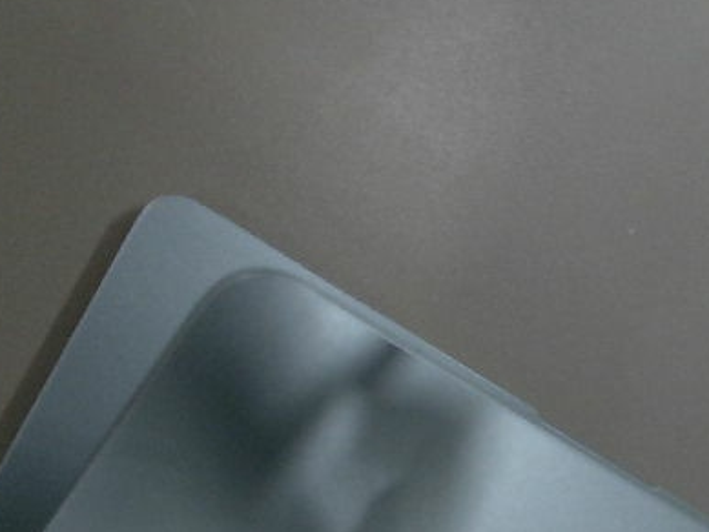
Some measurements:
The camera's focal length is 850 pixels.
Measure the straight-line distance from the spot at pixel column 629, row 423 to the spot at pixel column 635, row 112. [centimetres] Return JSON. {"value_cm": 9.0}
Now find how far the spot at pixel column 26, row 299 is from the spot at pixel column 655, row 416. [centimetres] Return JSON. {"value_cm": 17.9}
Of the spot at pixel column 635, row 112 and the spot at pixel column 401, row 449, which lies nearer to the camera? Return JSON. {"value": "spot at pixel column 401, row 449"}
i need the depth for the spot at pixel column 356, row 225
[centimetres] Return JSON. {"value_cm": 21.1}
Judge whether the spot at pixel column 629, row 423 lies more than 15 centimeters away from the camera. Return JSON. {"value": true}
